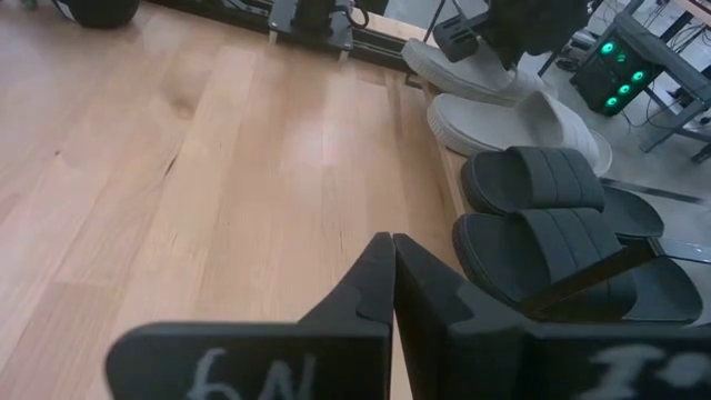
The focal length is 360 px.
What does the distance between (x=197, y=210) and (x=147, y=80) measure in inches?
7.15

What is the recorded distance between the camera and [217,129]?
378 millimetres

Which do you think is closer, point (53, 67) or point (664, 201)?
point (53, 67)

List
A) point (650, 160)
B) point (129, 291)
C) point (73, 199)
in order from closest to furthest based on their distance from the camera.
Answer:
point (129, 291) < point (73, 199) < point (650, 160)

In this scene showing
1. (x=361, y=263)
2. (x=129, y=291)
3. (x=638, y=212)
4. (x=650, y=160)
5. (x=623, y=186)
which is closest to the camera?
(x=361, y=263)

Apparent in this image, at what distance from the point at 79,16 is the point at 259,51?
19.9 cm

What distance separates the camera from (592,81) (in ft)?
9.853

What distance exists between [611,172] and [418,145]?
254.2 cm

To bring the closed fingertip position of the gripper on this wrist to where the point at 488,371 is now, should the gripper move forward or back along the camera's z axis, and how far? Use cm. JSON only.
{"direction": "back", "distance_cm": 6.2}

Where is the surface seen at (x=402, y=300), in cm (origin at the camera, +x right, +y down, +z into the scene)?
(1.2, 2.5, 8.9)

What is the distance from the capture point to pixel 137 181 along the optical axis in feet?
1.020

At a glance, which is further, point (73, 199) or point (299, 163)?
point (299, 163)

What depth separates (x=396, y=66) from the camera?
1.876 feet

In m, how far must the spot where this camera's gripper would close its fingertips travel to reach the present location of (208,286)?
0.212

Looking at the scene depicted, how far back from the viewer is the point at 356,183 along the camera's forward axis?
39.2 cm

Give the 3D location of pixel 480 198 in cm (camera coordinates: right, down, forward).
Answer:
(11.7, 0.0, 33.4)

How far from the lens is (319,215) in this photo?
351 mm

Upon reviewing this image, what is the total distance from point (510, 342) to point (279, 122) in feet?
1.312

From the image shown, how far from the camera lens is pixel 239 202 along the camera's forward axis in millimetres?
331

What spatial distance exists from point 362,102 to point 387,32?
0.205 m

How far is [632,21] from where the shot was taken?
2.997 m

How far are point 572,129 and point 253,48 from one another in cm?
41.6

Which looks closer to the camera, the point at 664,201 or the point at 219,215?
the point at 219,215

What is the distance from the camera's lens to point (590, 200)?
331mm

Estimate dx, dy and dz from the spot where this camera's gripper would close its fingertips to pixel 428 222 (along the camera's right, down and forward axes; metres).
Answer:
(0.069, 0.008, 0.280)

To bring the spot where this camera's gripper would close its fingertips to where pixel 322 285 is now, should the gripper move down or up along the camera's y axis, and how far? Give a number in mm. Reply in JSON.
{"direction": "down", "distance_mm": 55}

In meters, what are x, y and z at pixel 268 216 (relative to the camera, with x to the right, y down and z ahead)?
(-0.079, 0.017, 0.332)
